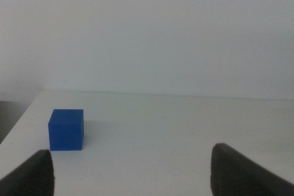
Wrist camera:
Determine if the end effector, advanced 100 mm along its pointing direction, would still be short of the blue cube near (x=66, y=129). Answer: Yes
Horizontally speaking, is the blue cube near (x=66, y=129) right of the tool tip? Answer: No
